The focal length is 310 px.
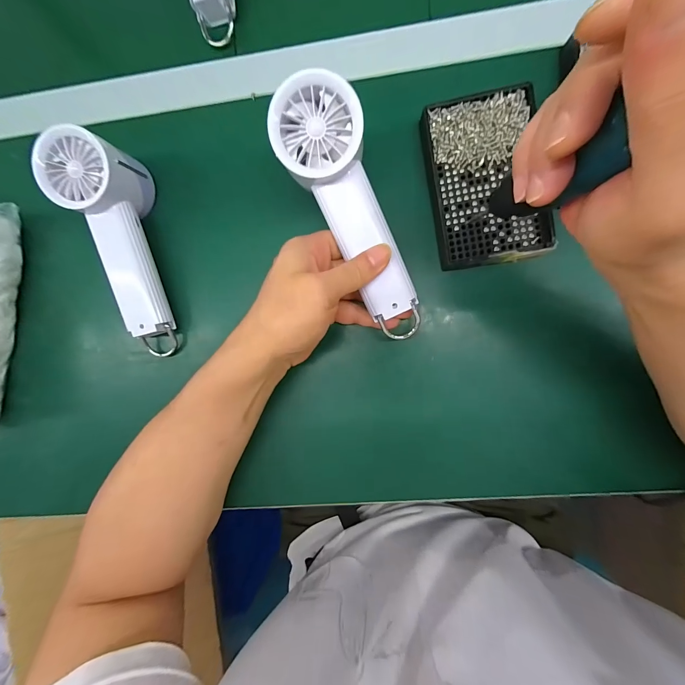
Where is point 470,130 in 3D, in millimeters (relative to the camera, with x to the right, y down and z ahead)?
(107, -178, 263)

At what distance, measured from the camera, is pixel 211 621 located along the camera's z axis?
0.424 metres

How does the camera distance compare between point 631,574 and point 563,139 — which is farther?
point 631,574

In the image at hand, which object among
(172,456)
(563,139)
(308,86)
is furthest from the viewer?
(172,456)

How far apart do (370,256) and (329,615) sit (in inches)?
11.84

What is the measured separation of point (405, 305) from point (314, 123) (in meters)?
0.141

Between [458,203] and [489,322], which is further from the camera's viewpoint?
[489,322]

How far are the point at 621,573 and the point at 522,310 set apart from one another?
79.8 cm

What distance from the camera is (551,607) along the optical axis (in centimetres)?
24.7

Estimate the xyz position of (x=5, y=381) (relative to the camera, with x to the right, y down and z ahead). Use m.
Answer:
(-0.352, 0.041, 0.328)

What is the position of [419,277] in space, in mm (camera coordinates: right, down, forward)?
(109, -93, 445)

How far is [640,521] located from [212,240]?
1.053m

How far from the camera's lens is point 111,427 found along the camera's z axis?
43.6 centimetres

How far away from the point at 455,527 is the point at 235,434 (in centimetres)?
26.3

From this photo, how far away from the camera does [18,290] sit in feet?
1.056

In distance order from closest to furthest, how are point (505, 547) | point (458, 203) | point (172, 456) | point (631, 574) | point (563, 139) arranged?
1. point (563, 139)
2. point (172, 456)
3. point (458, 203)
4. point (505, 547)
5. point (631, 574)

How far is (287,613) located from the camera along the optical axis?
272 millimetres

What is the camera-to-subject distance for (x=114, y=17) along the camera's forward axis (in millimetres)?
738

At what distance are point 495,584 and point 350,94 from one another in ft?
1.281

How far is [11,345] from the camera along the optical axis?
1.067ft

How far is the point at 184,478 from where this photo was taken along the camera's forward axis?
0.778ft

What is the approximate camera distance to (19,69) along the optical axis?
0.569 metres

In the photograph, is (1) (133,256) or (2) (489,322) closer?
(1) (133,256)
